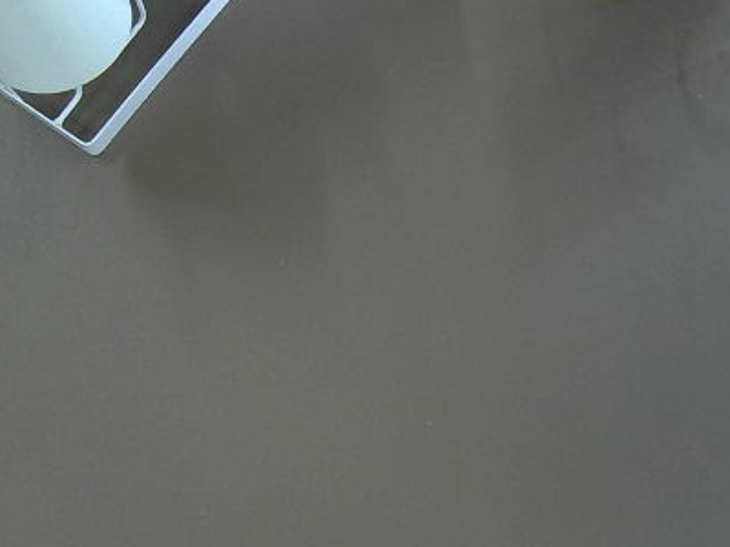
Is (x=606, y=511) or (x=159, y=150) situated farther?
(x=159, y=150)

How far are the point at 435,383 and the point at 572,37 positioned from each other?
22.6 cm

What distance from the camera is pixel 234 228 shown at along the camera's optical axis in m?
0.487

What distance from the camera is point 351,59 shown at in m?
0.514

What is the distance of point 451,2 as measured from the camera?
0.522 m

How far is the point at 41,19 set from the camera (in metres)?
0.389

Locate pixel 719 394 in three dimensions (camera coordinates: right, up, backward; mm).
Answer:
(192, -65, -451)

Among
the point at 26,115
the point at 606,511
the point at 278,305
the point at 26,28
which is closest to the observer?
the point at 26,28

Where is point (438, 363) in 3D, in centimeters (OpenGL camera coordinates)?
(4.0, -4.9, -46.1)

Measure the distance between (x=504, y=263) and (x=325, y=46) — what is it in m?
0.170

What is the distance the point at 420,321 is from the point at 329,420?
7.4 cm

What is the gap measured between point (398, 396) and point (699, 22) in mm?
290

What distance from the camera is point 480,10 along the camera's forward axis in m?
0.520

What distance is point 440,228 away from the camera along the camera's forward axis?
1.583ft

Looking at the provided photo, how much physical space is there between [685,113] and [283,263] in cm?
24.9

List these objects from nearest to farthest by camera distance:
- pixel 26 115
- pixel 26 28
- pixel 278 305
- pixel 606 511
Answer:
pixel 26 28 → pixel 606 511 → pixel 278 305 → pixel 26 115

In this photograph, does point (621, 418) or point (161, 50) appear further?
point (161, 50)

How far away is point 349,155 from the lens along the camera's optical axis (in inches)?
19.55

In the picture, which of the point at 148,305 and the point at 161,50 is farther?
the point at 161,50

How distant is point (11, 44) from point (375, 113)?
198mm

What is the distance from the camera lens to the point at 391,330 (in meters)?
0.467

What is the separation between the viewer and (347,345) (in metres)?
0.466

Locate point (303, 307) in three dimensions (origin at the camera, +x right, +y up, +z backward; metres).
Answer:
(-0.034, -0.019, -0.473)
